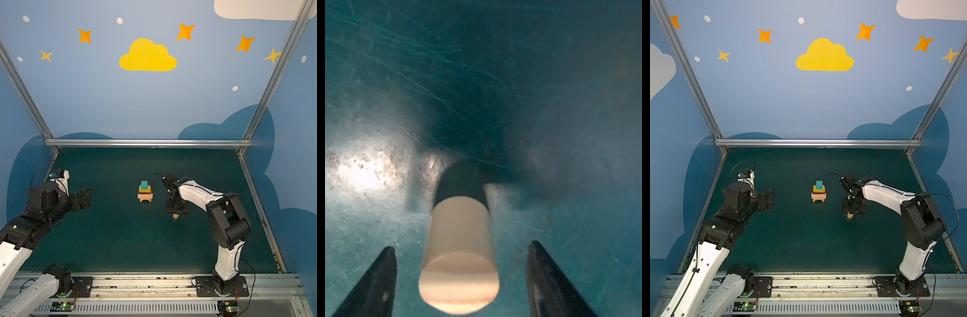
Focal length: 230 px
What depth would a depth sensor at the camera report for the surface at (415, 218)?
A: 11.4 cm
B: 24.0 cm
C: 5.4 cm
A: 11.4 cm
So how far away from us is the surface at (582, 262) in this picture?
A: 2.9 cm
B: 6.3 cm
C: 1.3 cm
D: 13.7 cm
D: 13.7 cm
Compute the depth of the surface at (427, 219) in camera coordinates.
A: 34.5 cm
B: 11.5 cm
C: 23.9 cm
D: 16.6 cm
B: 11.5 cm
What's the camera's distance to the surface at (548, 119)?
A: 17.9 cm
B: 9.6 cm
B: 9.6 cm
camera to the tan cylinder near (459, 249) distance pls
A: 5.3 cm
B: 8.5 cm
C: 13.8 cm
B: 8.5 cm
Could you check which is nearer to the camera, the surface at (579, 63) or the surface at (596, 299)?
A: the surface at (596, 299)
B: the surface at (579, 63)
B: the surface at (579, 63)
